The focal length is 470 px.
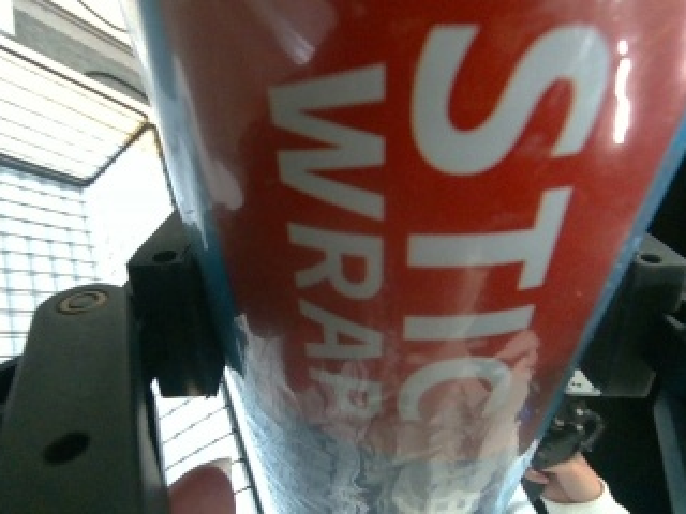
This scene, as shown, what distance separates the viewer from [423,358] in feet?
0.217

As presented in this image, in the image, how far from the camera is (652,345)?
0.083 metres

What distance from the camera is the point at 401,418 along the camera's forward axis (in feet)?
0.244

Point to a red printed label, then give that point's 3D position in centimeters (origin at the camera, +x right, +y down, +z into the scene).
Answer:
(423, 258), at (1.0, 0.0, 5.6)

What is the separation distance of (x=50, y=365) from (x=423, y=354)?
51 mm

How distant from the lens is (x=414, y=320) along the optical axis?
2.44 inches

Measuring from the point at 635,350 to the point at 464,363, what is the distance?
4.3cm

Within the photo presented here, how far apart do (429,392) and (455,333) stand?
1.3 cm

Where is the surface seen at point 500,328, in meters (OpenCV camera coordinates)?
(0.022, 0.010, 0.064)

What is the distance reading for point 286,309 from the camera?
2.60 inches

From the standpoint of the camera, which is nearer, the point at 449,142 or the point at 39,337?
the point at 449,142

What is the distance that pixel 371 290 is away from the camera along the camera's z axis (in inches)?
2.36

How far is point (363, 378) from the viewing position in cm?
6.9

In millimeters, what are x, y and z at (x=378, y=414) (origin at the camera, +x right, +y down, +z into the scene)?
(6, 25, 74)

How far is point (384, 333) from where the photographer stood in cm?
6.4

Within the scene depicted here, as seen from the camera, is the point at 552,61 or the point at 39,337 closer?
the point at 552,61

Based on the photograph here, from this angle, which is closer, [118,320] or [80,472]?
[80,472]
